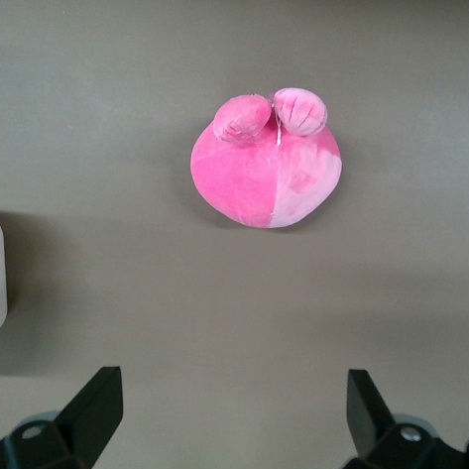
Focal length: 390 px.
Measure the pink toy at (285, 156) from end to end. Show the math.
Real size ≈ 17.7 cm
Endpoints: (191, 172), (338, 148)
Size in pixels = √((338 - 191)² + (172 - 148)²) = 149 px
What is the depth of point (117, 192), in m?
0.547
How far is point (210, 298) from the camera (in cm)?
57.4
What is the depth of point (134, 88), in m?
0.526
